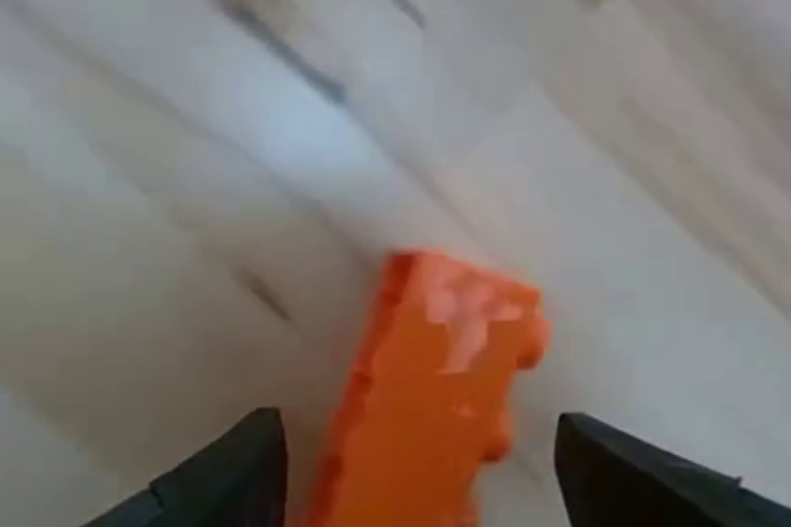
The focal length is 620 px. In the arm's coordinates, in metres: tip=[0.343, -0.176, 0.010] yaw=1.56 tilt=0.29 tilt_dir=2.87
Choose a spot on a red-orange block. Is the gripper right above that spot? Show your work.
Red-orange block: at (417, 468)
Going straight down, the gripper lands at: (430, 435)
Error right in the picture ≈ -0.005 m
Error up in the picture ≈ -0.001 m
Picture right, in the arm's axes = (cos(yaw), sin(yaw)) = (cos(1.56), sin(1.56)) = (0.011, 1.000)
Picture up, in the arm's axes = (-sin(yaw), cos(yaw)) = (-1.000, 0.011)
Move = error right * picture right + error up * picture up = -0.005 * (0.011, 1.000) + (-0.001) * (-1.000, 0.011) = (0.001, -0.005) m
Goal = tip + move = (0.343, -0.176) + (0.001, -0.005) = (0.344, -0.181) m
Distance to move = sqrt(0.001^2 + (-0.005)^2) = 0.005 m
Lined up (within 0.02 m)? 0.005 < 0.02, so yes
